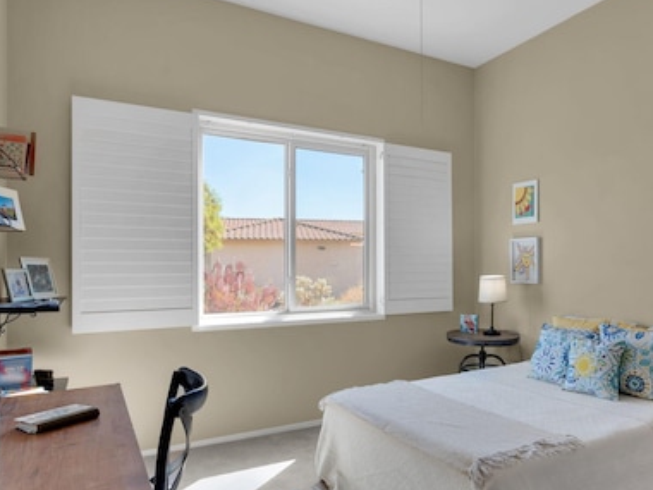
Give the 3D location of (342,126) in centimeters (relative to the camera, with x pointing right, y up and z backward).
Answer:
(16, 96, -430)

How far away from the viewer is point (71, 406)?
1951 mm

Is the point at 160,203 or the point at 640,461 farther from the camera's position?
the point at 160,203

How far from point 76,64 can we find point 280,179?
1480mm

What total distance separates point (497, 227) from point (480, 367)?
4.12ft

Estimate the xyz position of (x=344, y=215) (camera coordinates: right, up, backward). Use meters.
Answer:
(0.18, 0.24, -4.44)

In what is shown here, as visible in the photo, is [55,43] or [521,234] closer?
[55,43]

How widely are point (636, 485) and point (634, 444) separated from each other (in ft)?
0.58

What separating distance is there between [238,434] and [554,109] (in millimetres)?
3461

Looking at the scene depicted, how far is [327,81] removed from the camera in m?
4.25

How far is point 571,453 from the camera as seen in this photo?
198 cm

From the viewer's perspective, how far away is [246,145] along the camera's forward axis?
13.5 feet

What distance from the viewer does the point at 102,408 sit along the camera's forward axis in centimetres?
202

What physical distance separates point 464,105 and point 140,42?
9.07 ft

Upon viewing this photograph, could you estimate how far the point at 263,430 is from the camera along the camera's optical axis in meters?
3.90

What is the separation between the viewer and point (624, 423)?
2212mm

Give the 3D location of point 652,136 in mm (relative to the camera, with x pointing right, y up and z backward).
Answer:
(2166, 725, -3196)

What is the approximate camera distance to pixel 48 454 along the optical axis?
155 centimetres

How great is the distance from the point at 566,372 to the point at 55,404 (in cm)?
257

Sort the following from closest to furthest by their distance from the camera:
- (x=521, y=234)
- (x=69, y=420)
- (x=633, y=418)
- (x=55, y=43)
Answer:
(x=69, y=420) → (x=633, y=418) → (x=55, y=43) → (x=521, y=234)

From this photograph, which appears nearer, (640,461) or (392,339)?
(640,461)

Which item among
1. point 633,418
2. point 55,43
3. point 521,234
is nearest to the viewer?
point 633,418

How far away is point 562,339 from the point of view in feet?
9.97
